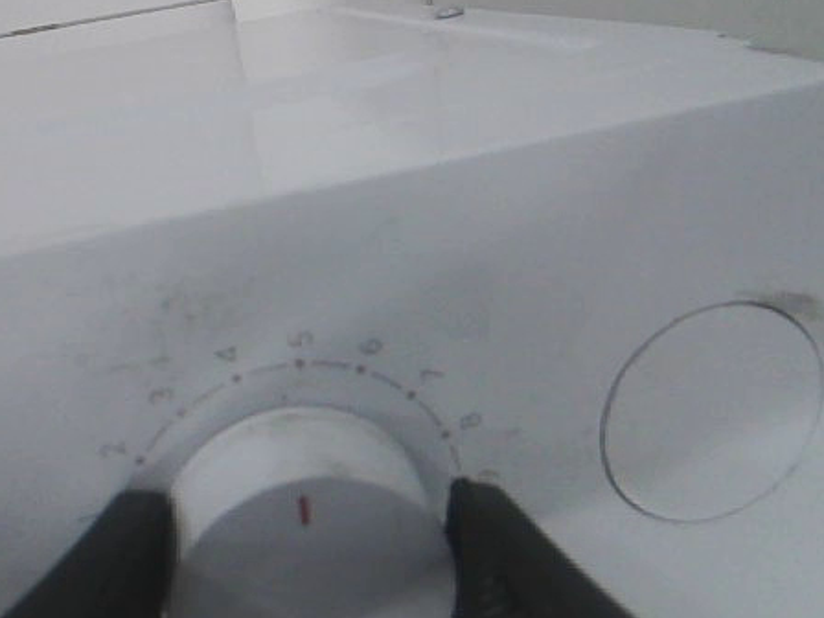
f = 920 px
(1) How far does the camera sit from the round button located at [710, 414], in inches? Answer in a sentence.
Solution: Measured from the camera, the round button located at [710, 414] is 5.4 in away.
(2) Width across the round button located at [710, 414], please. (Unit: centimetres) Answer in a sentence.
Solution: A grasp on the round button located at [710, 414] requires a jaw opening of about 3.6 cm.
